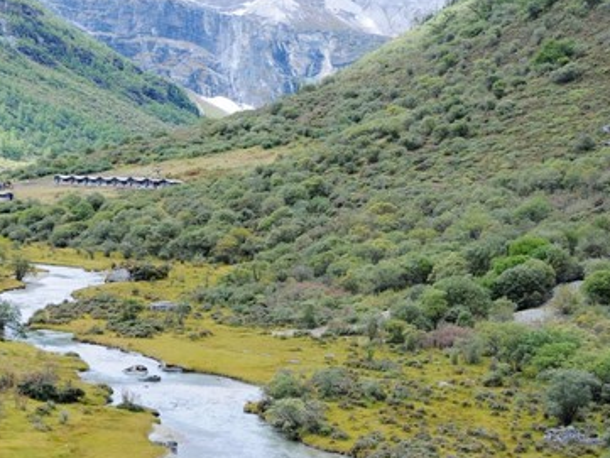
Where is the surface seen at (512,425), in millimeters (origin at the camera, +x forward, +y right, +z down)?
(64478, 13197, 12467)

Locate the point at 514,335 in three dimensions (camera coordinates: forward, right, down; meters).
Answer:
(78.97, 16.30, 8.30)

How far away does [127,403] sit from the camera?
2657 inches

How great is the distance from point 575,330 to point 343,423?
921 inches

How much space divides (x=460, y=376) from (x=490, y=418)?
37.5ft

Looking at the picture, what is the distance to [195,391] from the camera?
7429 centimetres

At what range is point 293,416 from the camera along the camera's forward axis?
63834 millimetres

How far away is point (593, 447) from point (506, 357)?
19.2 metres

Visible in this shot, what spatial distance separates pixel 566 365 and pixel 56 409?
35437 mm

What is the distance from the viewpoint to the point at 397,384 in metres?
73.8

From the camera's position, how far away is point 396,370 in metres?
78.2

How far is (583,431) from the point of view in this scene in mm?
62609

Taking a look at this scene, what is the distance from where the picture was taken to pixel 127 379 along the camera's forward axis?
252ft

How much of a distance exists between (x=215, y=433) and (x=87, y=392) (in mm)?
11794

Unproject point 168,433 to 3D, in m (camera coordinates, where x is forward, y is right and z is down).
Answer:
(62.48, -8.56, 12.78)

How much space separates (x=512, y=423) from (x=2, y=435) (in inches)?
1249

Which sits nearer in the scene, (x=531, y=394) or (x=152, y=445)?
(x=152, y=445)

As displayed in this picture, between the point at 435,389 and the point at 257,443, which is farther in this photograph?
the point at 435,389

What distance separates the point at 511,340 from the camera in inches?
3096

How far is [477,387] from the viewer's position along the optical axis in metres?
73.8
